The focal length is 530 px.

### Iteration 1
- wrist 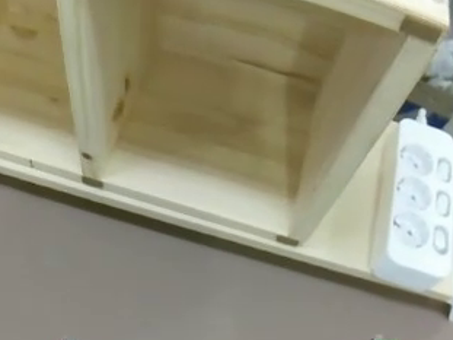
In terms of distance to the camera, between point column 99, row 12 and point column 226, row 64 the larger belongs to point column 226, row 64.
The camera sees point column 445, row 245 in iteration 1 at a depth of 18.7 inches.

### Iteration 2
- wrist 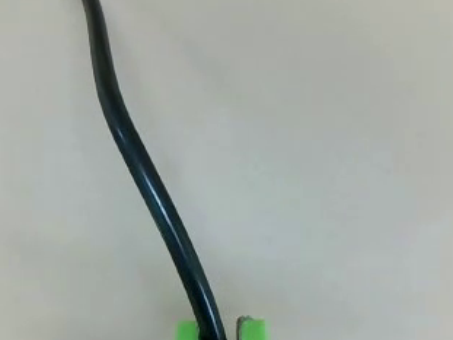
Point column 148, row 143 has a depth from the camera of 8.8 inches.

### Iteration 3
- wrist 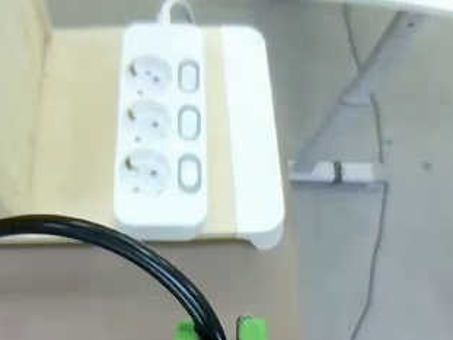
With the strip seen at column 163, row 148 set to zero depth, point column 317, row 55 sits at 50.1 inches.
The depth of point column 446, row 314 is 54.6 inches.

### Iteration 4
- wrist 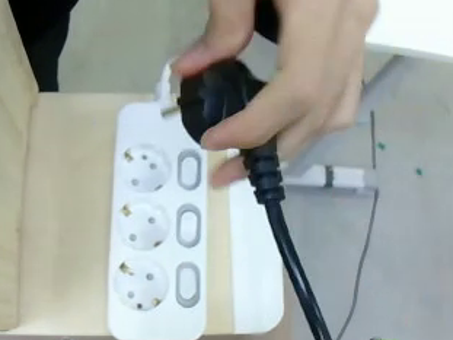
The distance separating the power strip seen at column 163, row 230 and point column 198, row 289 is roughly 1.9 inches.
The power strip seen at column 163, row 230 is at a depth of 14.5 inches.
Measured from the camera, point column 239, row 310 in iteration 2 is 8.4 inches away.
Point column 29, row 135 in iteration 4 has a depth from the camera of 16.5 inches.
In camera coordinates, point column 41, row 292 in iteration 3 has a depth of 16.8 inches.
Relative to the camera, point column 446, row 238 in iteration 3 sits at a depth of 57.9 inches.
